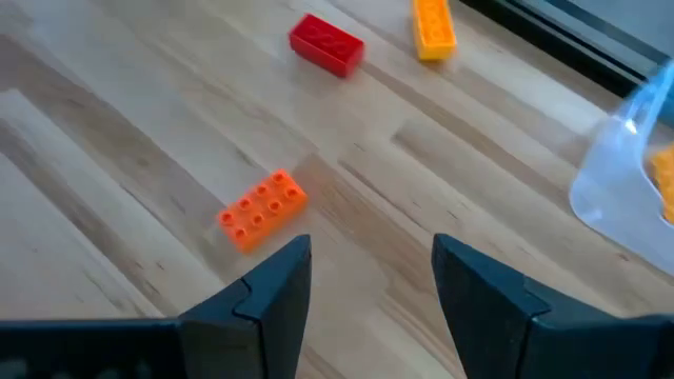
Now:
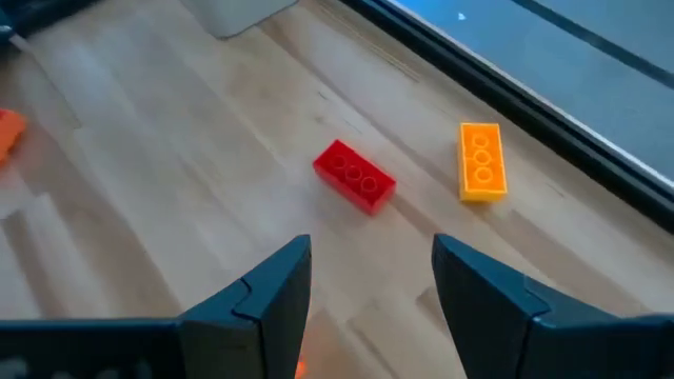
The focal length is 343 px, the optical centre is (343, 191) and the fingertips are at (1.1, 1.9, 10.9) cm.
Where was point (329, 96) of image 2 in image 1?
out of view
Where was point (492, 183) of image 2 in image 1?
[444, 39]
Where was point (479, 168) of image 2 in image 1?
[432, 29]
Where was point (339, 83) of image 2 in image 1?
out of view
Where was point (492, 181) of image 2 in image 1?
[444, 37]
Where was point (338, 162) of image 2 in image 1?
[312, 32]
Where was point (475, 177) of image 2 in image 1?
[430, 35]
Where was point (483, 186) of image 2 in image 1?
[438, 41]
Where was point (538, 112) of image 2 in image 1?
out of view
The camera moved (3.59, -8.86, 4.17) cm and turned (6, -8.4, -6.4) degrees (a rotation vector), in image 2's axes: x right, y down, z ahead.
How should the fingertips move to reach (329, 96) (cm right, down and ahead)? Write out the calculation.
Same point in image 1: out of view, so can't triangulate
Estimated depth ≈ 33.9 cm
Right of the camera = (x − centre x) × depth / focal length = (329 − 343) × 33.9 / 343 = -1.4 cm
Down from the camera = (y − centre y) × depth / focal length = (96 − 191) × 33.9 / 343 = -9.4 cm
Offset = (right, down, depth) − fingertips = (-1.4, -9.4, 33.9) − (1.1, 1.9, 10.9) = (-2.5, -11.3, 23.0) cm
Is that point where the fingertips would close? no
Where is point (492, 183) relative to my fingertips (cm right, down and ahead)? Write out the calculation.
Same point in image 1: (444, 39)
Lens distortion: small
With the camera's turn undone = (444, 39) rotated by (-6, 8.4, 6.4) degrees = (511, 88)
Shift in y = 88 − 183 = -95 px
Pixels from centre = 88 − 191 = -103 px
Depth = (focal length × move down − pixels from centre × move ahead) / shift = (343 × (-8.86) − (-103) × 4.17) / (-95) = (-3038.98 − (-429.51)) / (-95) = -2609.47 / (-95) = 27.5 cm
Right of the camera = (x − centre x) × depth / focal length = (492 − 343) × 27.5 / 343 = 11.9 cm
Down from the camera = (y − centre y) × depth / focal length = (183 − 191) × 27.5 / 343 = -0.6 cm
Offset = (right, down, depth) − fingertips = (11.9, -0.6, 27.5) − (1.1, 1.9, 10.9) = (10.8, -2.5, 16.6) cm
Is that point where the fingertips would close? no
